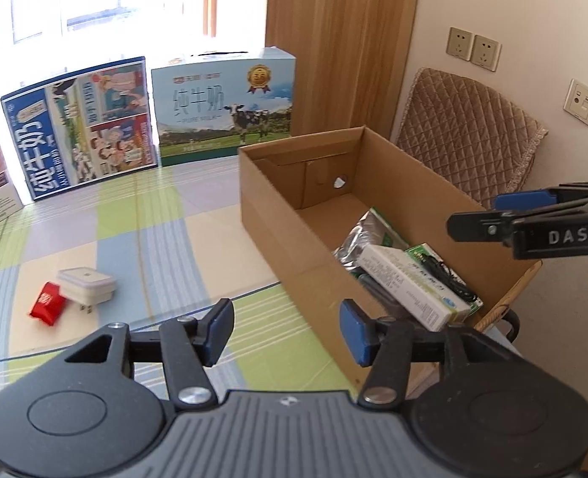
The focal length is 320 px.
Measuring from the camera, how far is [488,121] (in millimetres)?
648

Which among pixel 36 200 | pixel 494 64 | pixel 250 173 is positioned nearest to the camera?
pixel 250 173

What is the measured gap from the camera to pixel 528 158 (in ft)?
1.876

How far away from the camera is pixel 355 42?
2.384 feet

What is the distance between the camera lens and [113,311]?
0.338 metres

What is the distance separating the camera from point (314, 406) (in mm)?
58

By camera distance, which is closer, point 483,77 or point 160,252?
point 160,252

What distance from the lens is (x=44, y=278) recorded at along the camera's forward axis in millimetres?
351

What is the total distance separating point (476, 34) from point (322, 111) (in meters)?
0.507

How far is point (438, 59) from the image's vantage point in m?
0.754

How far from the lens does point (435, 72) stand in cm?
74.4

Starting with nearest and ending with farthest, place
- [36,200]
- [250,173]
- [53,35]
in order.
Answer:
1. [250,173]
2. [36,200]
3. [53,35]

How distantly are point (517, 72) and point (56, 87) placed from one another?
0.991 meters

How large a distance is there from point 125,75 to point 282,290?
43.4cm

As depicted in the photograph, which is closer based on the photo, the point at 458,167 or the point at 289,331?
the point at 289,331

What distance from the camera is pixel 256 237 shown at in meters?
0.430

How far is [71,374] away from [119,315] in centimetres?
32.7

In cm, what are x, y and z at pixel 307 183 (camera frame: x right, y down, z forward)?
(2.0, -8.5, 47.9)

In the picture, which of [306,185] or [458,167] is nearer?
[306,185]

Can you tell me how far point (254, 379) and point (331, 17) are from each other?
0.788 meters

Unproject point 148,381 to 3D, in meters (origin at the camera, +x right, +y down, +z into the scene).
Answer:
(-0.153, 0.153, 0.285)

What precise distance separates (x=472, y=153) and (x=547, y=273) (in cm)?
39.7

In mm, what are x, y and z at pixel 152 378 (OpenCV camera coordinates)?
(-149, 149, 288)
